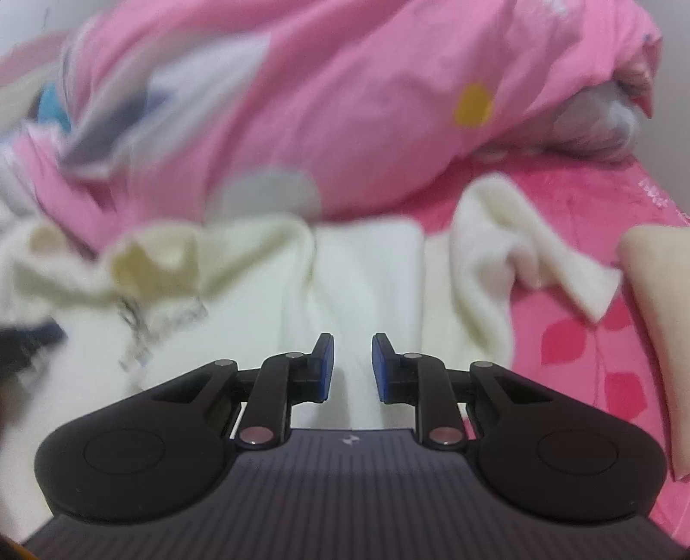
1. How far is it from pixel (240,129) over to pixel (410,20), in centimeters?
17.7 centimeters.
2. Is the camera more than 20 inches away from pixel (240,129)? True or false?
False.
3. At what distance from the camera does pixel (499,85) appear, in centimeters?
26.1 centimeters.
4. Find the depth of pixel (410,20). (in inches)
8.4 inches.
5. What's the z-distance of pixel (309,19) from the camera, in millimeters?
204 millimeters.
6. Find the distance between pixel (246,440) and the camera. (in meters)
0.056 meters.
